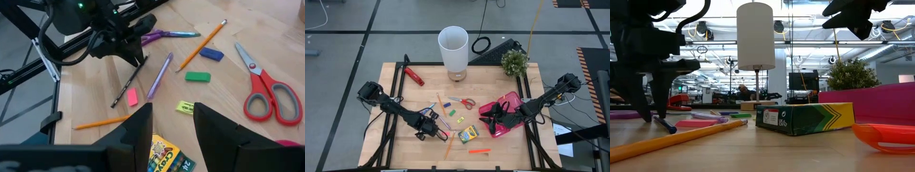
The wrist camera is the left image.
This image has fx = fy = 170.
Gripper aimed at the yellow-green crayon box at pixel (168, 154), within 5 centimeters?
No.
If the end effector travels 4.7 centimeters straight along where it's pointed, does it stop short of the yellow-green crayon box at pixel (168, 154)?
Yes.
